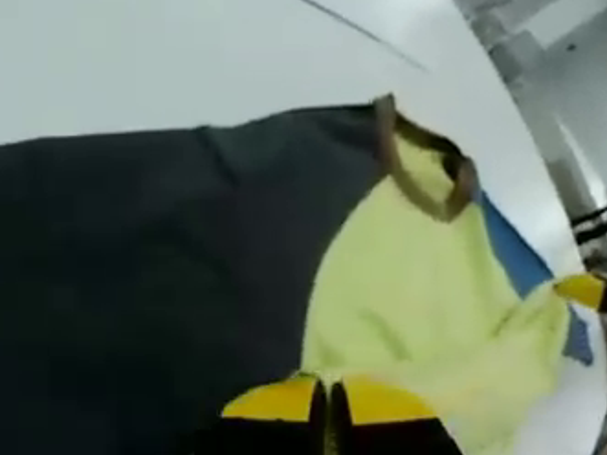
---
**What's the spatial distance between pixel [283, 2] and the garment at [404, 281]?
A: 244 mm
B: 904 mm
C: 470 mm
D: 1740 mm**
A: 244 mm

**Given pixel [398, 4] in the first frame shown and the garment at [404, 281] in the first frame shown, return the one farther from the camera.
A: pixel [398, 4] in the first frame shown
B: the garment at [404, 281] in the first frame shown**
A: pixel [398, 4] in the first frame shown

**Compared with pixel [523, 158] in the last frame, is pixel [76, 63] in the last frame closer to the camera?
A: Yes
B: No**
A: Yes

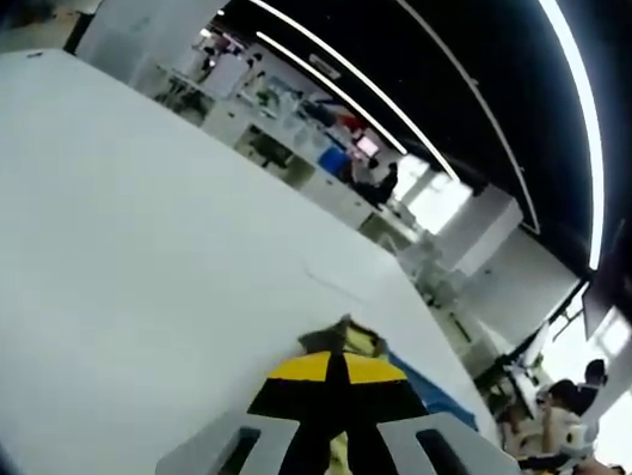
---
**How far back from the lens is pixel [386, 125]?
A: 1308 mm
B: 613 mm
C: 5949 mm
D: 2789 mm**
C: 5949 mm

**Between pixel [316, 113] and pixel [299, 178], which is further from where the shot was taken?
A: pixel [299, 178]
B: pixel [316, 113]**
B: pixel [316, 113]

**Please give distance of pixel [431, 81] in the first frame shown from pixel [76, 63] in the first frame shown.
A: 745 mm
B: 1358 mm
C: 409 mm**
C: 409 mm

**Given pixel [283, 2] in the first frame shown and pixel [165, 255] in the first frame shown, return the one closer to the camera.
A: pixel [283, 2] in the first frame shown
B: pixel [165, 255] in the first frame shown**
B: pixel [165, 255] in the first frame shown

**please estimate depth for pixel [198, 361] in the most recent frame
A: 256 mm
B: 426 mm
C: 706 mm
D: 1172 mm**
A: 256 mm

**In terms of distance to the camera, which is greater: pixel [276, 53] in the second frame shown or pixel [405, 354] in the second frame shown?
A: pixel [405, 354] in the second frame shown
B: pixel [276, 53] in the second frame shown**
B: pixel [276, 53] in the second frame shown

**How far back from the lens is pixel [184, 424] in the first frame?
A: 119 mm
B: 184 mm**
A: 119 mm

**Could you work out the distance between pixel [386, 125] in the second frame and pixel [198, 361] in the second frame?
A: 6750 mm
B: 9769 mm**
A: 6750 mm

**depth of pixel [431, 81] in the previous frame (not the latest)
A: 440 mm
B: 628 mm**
A: 440 mm

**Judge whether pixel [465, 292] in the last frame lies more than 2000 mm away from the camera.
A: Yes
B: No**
A: Yes

